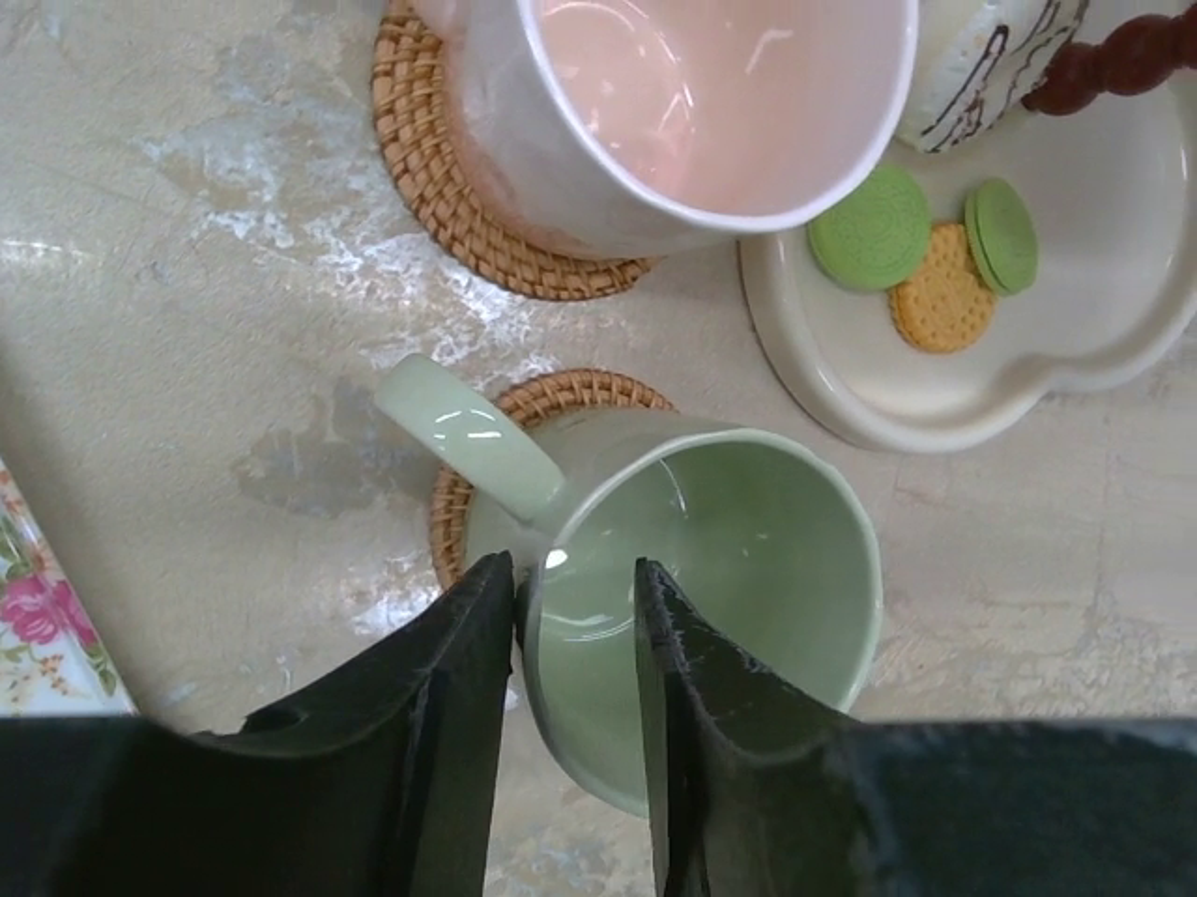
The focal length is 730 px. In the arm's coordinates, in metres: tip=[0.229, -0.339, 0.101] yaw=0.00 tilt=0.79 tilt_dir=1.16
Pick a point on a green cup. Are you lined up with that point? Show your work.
Green cup: at (754, 524)
Spot straight below the gripper: (502, 520)
Error right in the picture ≈ 0.063 m
Error up in the picture ≈ -0.001 m
Picture right, in the arm's axes = (cos(yaw), sin(yaw)) = (cos(0.00), sin(0.00)) = (1.000, 0.000)
Picture up, in the arm's axes = (-sin(yaw), cos(yaw)) = (0.000, 1.000)
Move = error right * picture right + error up * picture up = 0.063 * (1.000, 0.000) + (-0.001) * (0.000, 1.000) = (0.063, -0.001) m
Goal = tip + move = (0.229, -0.339) + (0.063, -0.001) = (0.292, -0.340) m
Length of the move = sqrt(0.063^2 + (-0.001)^2) = 0.063 m
Lined up (within 0.02 m)? 0.063 >= 0.02, so no
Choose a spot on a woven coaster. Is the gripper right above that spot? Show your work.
Woven coaster: at (547, 397)
Spot straight below the gripper: (502, 520)
Error right in the picture ≈ 0.023 m
Error up in the picture ≈ 0.031 m
Picture right, in the arm's axes = (cos(yaw), sin(yaw)) = (cos(0.00), sin(0.00)) = (1.000, 0.000)
Picture up, in the arm's axes = (-sin(yaw), cos(yaw)) = (0.000, 1.000)
Move = error right * picture right + error up * picture up = 0.023 * (1.000, 0.000) + 0.031 * (0.000, 1.000) = (0.023, 0.031) m
Goal = tip + move = (0.229, -0.339) + (0.023, 0.031) = (0.252, -0.308) m
Length of the move = sqrt(0.023^2 + 0.031^2) = 0.039 m
Lined up (within 0.02 m)? 0.039 >= 0.02, so no
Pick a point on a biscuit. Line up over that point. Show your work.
Biscuit: at (941, 309)
Spot straight below the gripper: (502, 520)
Error right in the picture ≈ 0.172 m
Error up in the picture ≈ 0.063 m
Picture right, in the arm's axes = (cos(yaw), sin(yaw)) = (cos(0.00), sin(0.00)) = (1.000, 0.000)
Picture up, in the arm's axes = (-sin(yaw), cos(yaw)) = (0.000, 1.000)
Move = error right * picture right + error up * picture up = 0.172 * (1.000, 0.000) + 0.063 * (0.000, 1.000) = (0.172, 0.063) m
Goal = tip + move = (0.229, -0.339) + (0.172, 0.063) = (0.401, -0.276) m
Length of the move = sqrt(0.172^2 + 0.063^2) = 0.183 m
Lined up before moving (within 0.02 m)? 0.183 >= 0.02, so no
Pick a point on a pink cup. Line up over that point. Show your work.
Pink cup: at (717, 120)
Spot straight below the gripper: (502, 520)
Error right in the picture ≈ 0.066 m
Error up in the picture ≈ 0.112 m
Picture right, in the arm's axes = (cos(yaw), sin(yaw)) = (cos(0.00), sin(0.00)) = (1.000, 0.000)
Picture up, in the arm's axes = (-sin(yaw), cos(yaw)) = (0.000, 1.000)
Move = error right * picture right + error up * picture up = 0.066 * (1.000, 0.000) + 0.112 * (0.000, 1.000) = (0.066, 0.112) m
Goal = tip + move = (0.229, -0.339) + (0.066, 0.112) = (0.295, -0.227) m
Length of the move = sqrt(0.066^2 + 0.112^2) = 0.130 m
Lined up before moving (within 0.02 m)? 0.130 >= 0.02, so no
